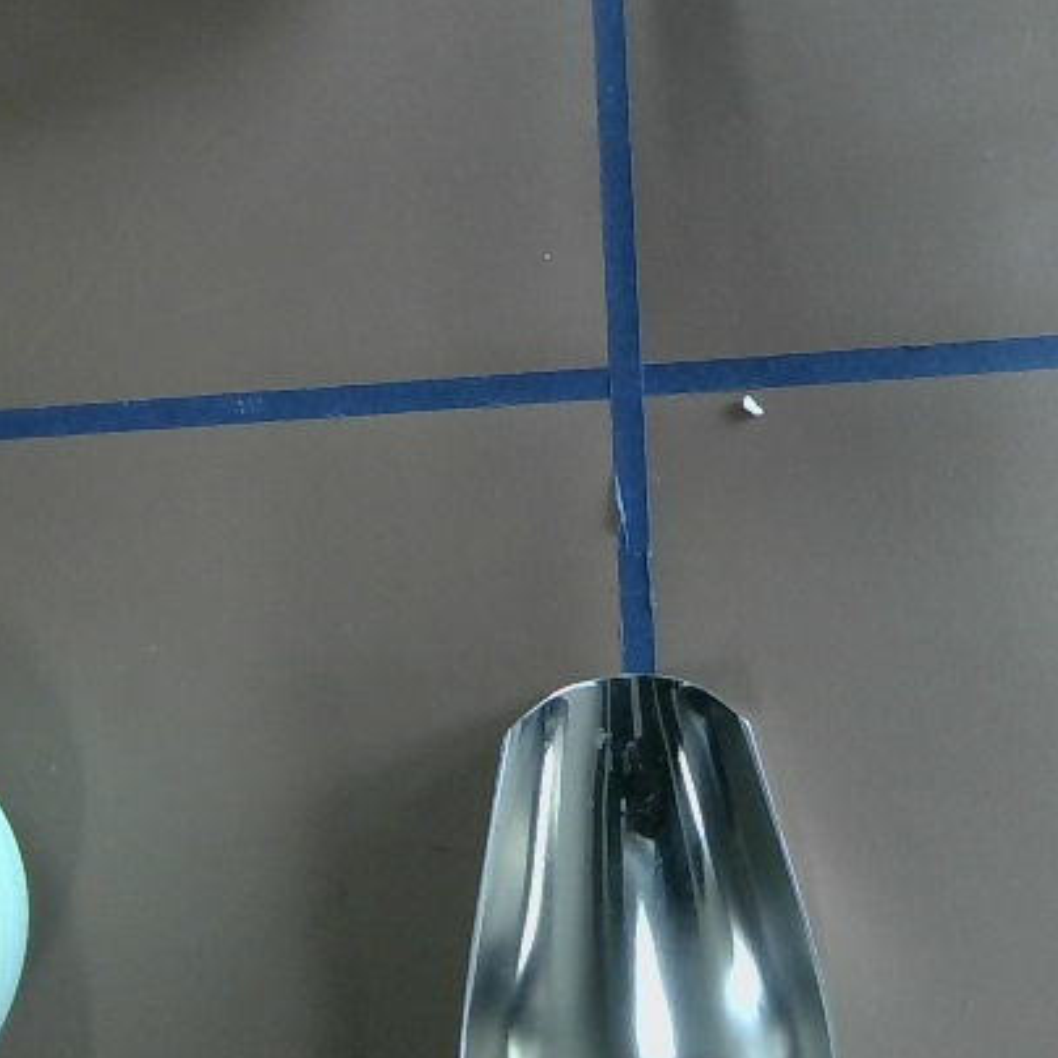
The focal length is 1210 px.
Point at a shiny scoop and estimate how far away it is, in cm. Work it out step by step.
Position in the image: (650, 902)
Opposite edges: (483, 878), (794, 878)
Size in pixels = 794 - 483 = 311 px
True size ≈ 8.6 cm
Distance from the camera = focal length × true size / size in pixels = 1210 × 8.6 / 311 = 33.5 cm
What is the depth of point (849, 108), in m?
0.376
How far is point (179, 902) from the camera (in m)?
0.372
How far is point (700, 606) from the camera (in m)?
0.364
